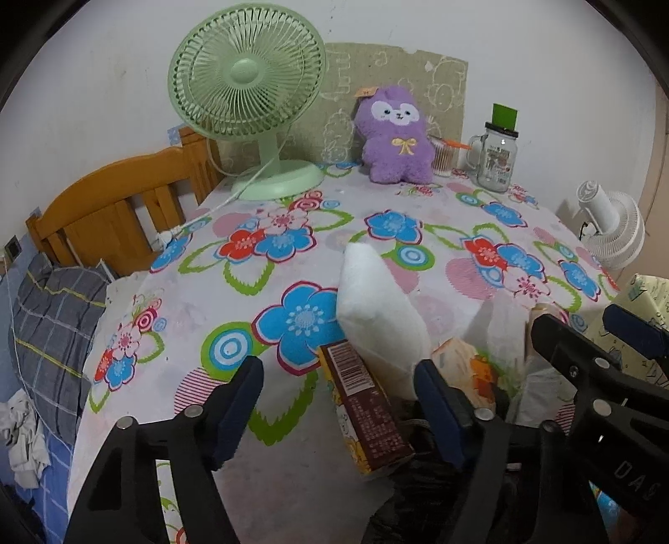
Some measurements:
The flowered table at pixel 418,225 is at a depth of 32.0 cm.
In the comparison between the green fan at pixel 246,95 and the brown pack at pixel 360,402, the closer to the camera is the brown pack.
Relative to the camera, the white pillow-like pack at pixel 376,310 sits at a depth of 11.8 cm.
